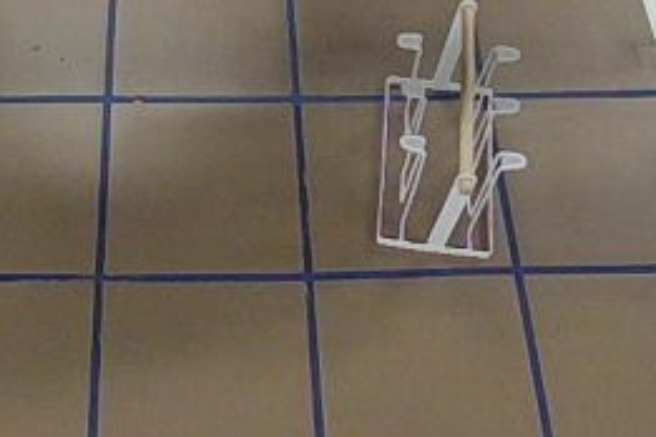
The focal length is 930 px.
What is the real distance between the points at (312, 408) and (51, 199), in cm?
38.7
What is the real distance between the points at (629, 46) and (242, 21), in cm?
50.7
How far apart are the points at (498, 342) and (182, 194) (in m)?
0.40
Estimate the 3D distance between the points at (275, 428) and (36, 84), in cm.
52.1
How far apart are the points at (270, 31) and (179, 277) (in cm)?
36.5
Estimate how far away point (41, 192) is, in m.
1.11
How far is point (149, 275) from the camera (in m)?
1.06
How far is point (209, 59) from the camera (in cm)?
121.3
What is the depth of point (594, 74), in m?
1.19
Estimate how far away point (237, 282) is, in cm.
105.9
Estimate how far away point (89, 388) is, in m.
1.00
